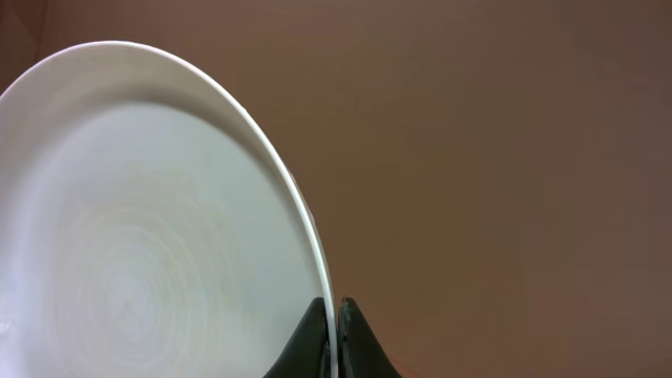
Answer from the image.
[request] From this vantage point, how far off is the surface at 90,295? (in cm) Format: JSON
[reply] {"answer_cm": 15.5}
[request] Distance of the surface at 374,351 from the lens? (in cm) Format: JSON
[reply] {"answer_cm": 6.4}
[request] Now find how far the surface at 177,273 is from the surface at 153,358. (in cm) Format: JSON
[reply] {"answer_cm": 4.4}
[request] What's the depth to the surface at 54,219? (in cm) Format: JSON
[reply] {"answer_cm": 15.6}
